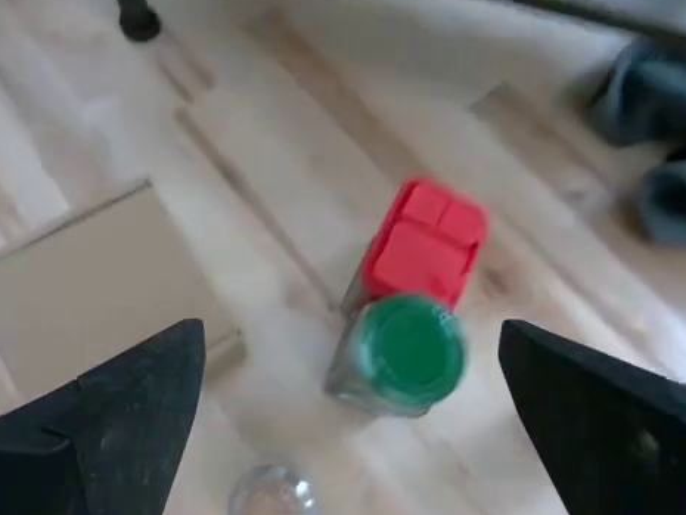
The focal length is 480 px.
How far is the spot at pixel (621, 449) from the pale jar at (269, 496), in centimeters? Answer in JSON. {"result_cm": 17.5}
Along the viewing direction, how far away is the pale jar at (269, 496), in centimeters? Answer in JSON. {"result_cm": 21.1}
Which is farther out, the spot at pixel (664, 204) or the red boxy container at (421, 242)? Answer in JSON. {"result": "spot at pixel (664, 204)"}
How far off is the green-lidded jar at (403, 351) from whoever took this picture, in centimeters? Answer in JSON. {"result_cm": 18.8}
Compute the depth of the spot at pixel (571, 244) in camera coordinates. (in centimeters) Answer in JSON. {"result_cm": 33.6}
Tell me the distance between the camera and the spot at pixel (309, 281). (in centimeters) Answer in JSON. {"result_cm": 30.4}
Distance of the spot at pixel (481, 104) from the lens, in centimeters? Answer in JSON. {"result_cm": 36.4}
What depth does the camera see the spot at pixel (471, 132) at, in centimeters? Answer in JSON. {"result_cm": 35.5}
